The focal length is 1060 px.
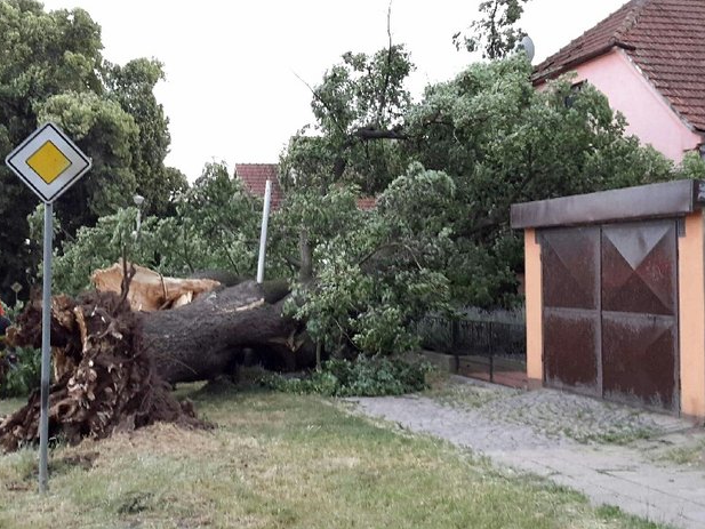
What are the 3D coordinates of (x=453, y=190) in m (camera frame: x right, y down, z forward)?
(1.44, -1.06, 15.26)

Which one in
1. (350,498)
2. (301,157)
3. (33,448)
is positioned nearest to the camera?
(350,498)

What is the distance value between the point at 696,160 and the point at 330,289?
22.6 ft

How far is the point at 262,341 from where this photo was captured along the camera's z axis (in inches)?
568

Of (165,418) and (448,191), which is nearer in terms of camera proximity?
(165,418)

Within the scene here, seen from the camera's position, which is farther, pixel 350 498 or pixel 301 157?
pixel 301 157

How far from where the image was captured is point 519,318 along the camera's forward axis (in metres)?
17.4

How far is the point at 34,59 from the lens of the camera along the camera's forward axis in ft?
105

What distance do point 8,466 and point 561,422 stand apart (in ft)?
18.1

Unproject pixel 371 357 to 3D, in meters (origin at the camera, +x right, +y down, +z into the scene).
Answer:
(0.27, 1.28, 14.73)

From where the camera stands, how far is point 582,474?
27.1 ft

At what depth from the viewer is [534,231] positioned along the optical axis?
1366 centimetres

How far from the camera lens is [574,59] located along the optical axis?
872 inches

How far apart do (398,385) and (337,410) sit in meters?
2.07

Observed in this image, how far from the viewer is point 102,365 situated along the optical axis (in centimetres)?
1031

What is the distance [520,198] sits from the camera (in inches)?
663

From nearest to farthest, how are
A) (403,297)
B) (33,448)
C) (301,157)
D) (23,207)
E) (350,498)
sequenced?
(350,498) < (33,448) < (403,297) < (301,157) < (23,207)

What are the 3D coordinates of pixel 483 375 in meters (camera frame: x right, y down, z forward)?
(1.92, 1.62, 15.60)

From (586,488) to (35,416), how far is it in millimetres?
5201

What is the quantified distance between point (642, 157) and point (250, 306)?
6.74m

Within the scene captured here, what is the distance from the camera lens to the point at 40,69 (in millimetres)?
31093

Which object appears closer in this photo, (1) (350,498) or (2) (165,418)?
(1) (350,498)

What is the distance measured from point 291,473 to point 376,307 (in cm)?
628
